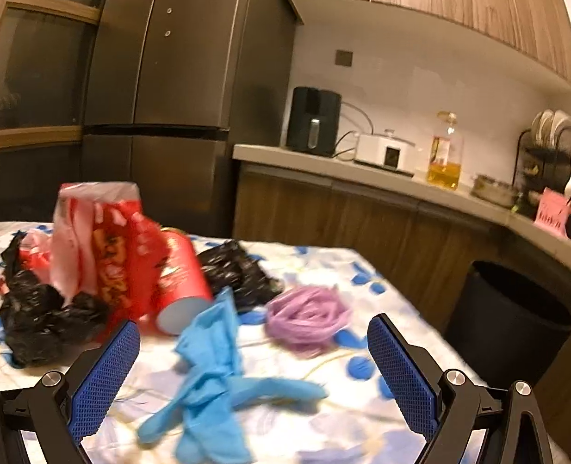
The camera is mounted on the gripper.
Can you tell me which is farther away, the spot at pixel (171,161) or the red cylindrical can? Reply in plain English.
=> Looks like the spot at pixel (171,161).
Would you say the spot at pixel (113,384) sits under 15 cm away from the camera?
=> Yes
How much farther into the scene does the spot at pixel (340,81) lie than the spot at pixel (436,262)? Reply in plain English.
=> About 41.8 cm.
